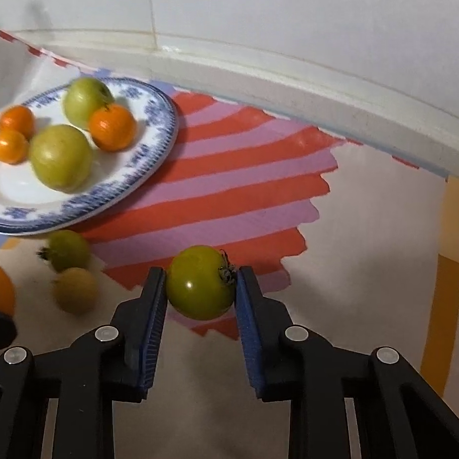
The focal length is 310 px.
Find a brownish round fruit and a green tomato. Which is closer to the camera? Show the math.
Brownish round fruit: at (76, 290), depth ≈ 15.1 cm
Green tomato: at (200, 280), depth ≈ 10.8 cm
Compare the depths: 10.8 < 15.1
Closer to the camera: green tomato
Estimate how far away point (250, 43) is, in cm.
25.0
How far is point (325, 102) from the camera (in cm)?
23.3
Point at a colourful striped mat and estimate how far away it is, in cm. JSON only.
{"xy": [246, 167], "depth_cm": 23.6}
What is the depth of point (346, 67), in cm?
21.6
